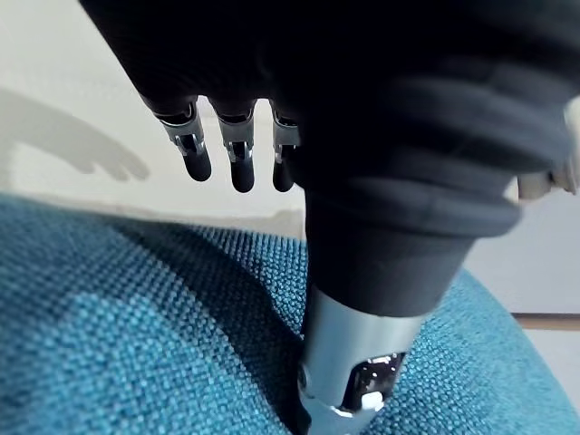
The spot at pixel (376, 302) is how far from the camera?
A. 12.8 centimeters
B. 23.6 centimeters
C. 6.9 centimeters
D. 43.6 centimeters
C.
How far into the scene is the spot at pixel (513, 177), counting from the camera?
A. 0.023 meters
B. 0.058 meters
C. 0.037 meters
B.
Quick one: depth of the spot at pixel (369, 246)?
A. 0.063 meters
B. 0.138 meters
A.
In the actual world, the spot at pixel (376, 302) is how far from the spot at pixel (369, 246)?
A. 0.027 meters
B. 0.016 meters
B.
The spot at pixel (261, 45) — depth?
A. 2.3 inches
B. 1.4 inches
A.
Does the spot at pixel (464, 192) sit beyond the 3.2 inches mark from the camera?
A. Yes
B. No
B.
